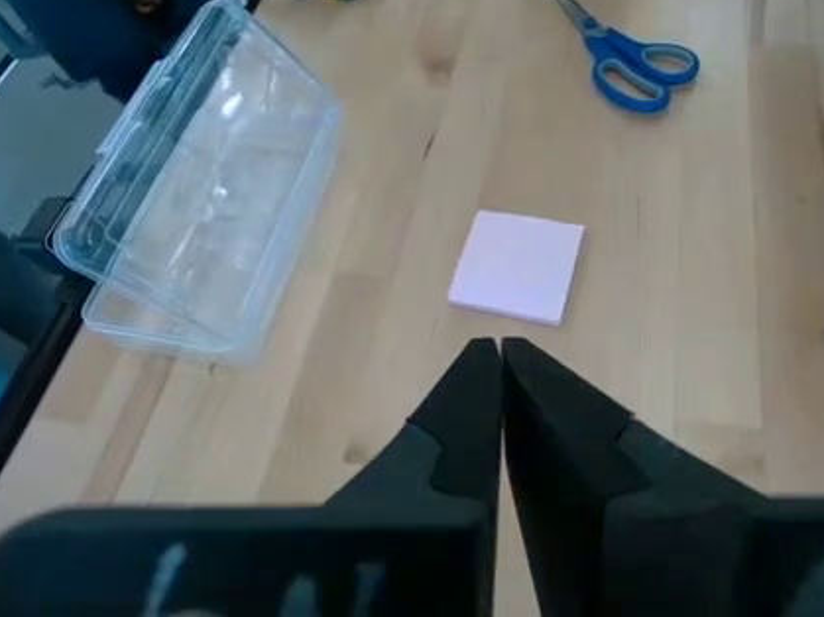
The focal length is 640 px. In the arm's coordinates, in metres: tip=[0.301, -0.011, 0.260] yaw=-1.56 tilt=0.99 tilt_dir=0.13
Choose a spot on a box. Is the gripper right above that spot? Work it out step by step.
Box: at (199, 183)
Spot straight below the gripper: (557, 606)
Gap right in the picture ~ -0.203 m
Gap up in the picture ~ 0.232 m
Picture right, in the arm's axes = (cos(yaw), sin(yaw)) = (cos(-1.56), sin(-1.56)) = (0.011, -1.000)
Picture up, in the arm's axes = (-sin(yaw), cos(yaw)) = (1.000, 0.011)
Move = gap right * picture right + gap up * picture up = -0.203 * (0.011, -1.000) + 0.232 * (1.000, 0.011) = (0.230, 0.206) m
Target = tip + move = (0.301, -0.011) + (0.230, 0.206) = (0.531, 0.195) m
Distance to move = sqrt(0.230**2 + 0.206**2) = 0.309 m
Lined up (within 0.02 m)? 0.309 >= 0.02, so no
